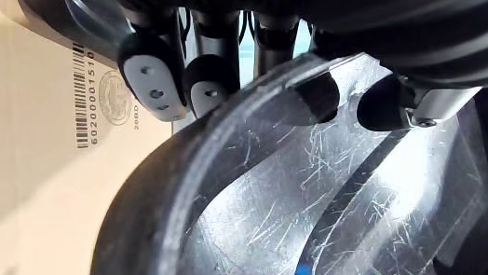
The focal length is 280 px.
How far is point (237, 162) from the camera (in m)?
0.093
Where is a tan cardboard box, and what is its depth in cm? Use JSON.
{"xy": [63, 131], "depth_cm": 25.6}
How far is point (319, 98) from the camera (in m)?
0.106
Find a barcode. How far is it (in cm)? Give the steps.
Location: (82, 134)
Endpoints: (77, 44), (82, 147)
Apparent size = sqrt((82 - 77)**2 + (147 - 44)**2) = 103 px
Physical size ~ 9.7 cm
Distance from the camera = focal length * physical size / apparent size = 280 * 9.7 / 103 = 26.4 cm
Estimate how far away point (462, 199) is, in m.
0.215
